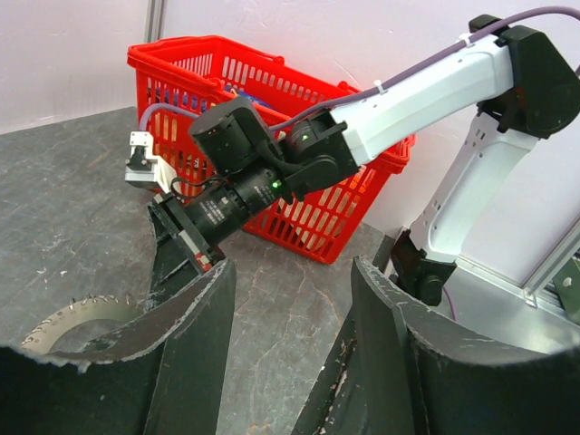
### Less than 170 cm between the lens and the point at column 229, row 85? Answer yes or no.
Yes.

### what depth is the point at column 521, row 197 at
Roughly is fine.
76 cm from the camera.

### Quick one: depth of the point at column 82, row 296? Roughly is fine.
Somewhere near 49 cm.

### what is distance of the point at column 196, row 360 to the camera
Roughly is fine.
9 cm.

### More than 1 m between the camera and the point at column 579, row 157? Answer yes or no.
No.

